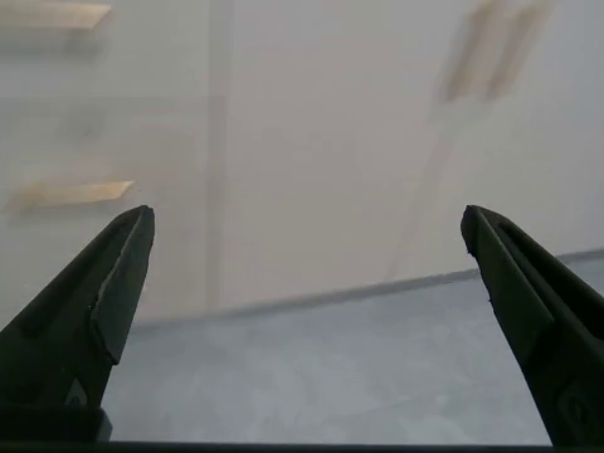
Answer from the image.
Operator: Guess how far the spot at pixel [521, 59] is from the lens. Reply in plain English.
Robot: The spot at pixel [521, 59] appears at a camera distance of 0.717 m.
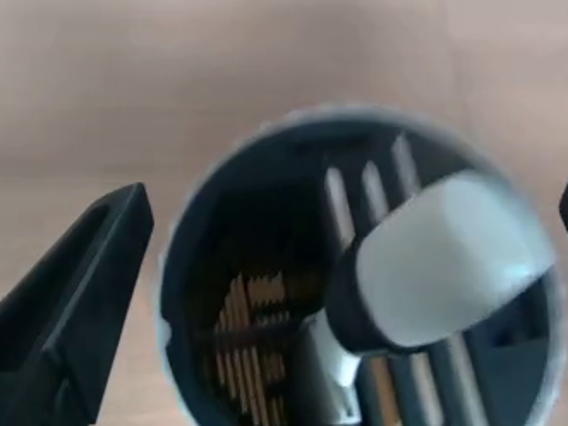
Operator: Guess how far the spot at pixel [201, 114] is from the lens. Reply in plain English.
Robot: The spot at pixel [201, 114] appears at a camera distance of 0.403 m.
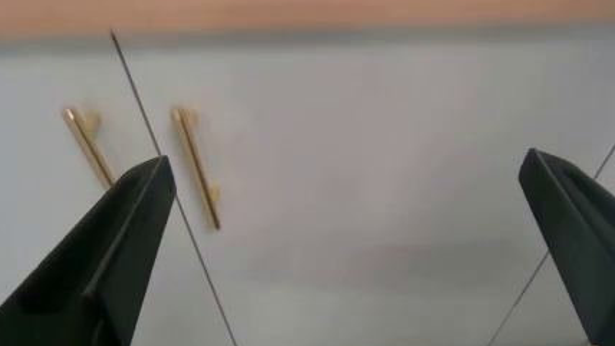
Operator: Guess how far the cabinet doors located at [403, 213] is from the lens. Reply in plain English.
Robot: The cabinet doors located at [403, 213] appears at a camera distance of 0.488 m.
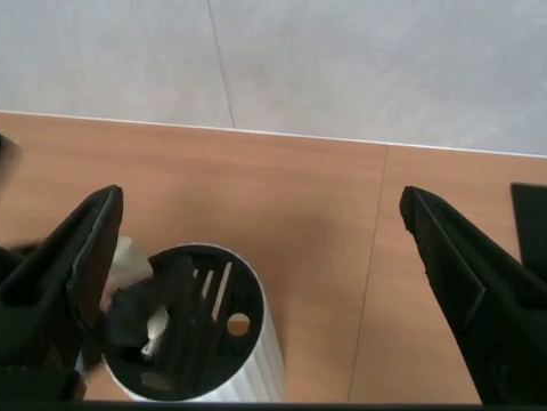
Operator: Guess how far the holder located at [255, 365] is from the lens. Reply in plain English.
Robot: The holder located at [255, 365] appears at a camera distance of 0.299 m.
